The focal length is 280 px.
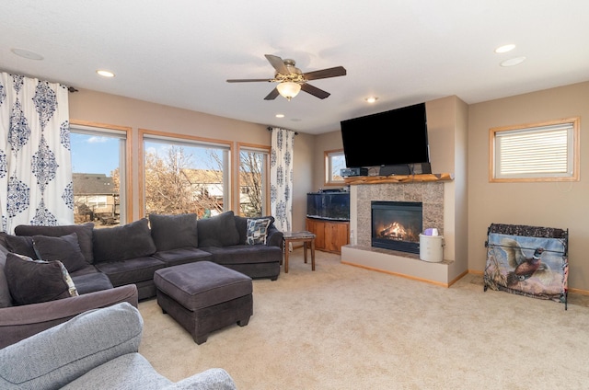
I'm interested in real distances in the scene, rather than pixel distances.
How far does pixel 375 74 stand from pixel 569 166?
280cm

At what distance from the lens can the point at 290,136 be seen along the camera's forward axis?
5.79m

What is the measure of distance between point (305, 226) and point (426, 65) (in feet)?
13.7

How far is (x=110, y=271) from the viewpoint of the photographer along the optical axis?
117 inches

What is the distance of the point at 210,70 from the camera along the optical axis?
2951 millimetres

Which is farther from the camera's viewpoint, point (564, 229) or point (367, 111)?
point (367, 111)

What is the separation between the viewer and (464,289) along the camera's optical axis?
362cm

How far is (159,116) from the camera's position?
4.17 m

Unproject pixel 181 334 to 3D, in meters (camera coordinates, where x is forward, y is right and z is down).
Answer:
(2.52, -1.02, 1.26)

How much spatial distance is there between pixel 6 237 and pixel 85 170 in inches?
51.5

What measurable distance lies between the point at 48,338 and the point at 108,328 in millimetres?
182

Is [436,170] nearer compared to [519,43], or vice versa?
[519,43]

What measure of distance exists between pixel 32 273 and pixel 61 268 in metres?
0.14

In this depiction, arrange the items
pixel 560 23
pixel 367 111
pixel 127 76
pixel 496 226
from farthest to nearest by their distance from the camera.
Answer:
1. pixel 367 111
2. pixel 496 226
3. pixel 127 76
4. pixel 560 23

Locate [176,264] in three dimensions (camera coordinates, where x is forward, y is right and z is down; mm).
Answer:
(3389, -1438, 845)

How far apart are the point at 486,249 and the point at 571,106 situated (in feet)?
6.93

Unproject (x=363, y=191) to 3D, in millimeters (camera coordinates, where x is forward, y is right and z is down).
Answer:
(4973, 1224, -57)

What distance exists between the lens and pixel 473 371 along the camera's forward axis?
1.99m

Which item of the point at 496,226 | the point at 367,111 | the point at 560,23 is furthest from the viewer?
the point at 367,111

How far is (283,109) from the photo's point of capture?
4441mm

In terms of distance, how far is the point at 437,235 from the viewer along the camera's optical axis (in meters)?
3.89

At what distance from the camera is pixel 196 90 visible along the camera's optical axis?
11.7ft
